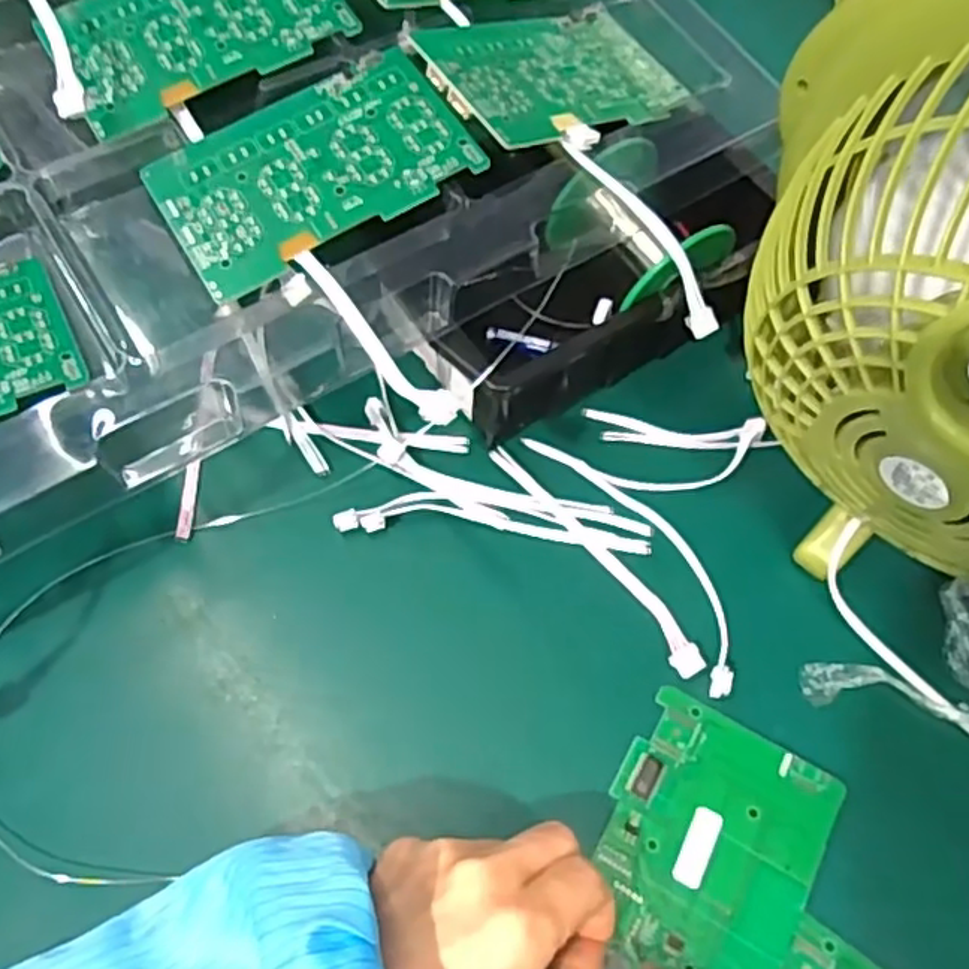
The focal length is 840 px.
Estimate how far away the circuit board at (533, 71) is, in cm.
40.1
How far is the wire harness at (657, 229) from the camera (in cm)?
37.2
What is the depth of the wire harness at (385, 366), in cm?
32.1
